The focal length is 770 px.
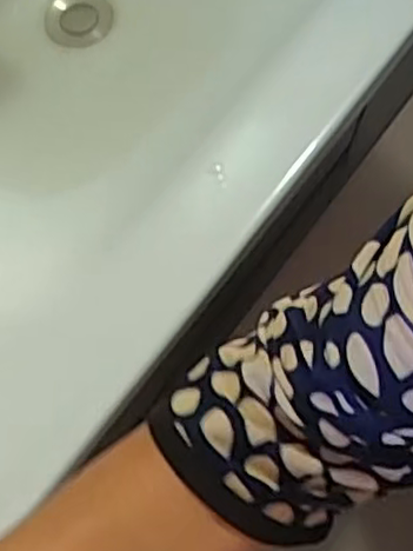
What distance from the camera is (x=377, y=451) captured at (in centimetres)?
31.1

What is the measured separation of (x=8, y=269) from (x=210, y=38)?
0.345m

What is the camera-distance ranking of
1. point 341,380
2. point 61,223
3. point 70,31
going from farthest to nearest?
point 70,31 > point 61,223 > point 341,380

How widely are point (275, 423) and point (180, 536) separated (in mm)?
55

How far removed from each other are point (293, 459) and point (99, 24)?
1.550ft

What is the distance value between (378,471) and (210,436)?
69 mm

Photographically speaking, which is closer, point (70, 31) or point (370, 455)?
point (370, 455)

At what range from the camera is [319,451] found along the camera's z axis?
0.317m

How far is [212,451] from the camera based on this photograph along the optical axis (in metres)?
0.313

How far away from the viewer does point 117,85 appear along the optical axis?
71.6 centimetres

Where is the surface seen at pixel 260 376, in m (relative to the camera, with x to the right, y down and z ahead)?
(0.022, 0.040, 0.319)

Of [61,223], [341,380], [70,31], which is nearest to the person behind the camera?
[341,380]

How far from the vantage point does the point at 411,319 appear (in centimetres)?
27.1

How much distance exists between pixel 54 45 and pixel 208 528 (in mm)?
474

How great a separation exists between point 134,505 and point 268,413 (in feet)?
0.204

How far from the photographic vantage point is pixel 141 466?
319mm

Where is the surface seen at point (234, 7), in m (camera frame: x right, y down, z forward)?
(0.028, -0.266, 0.735)

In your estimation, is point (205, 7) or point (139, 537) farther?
point (205, 7)

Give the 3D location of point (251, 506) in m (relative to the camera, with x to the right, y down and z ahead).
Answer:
(0.017, 0.089, 0.315)

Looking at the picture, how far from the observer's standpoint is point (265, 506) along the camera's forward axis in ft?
1.047

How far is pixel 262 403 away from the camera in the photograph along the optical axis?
12.46 inches

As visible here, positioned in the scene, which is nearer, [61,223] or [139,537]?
[139,537]

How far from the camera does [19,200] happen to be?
55.0 centimetres
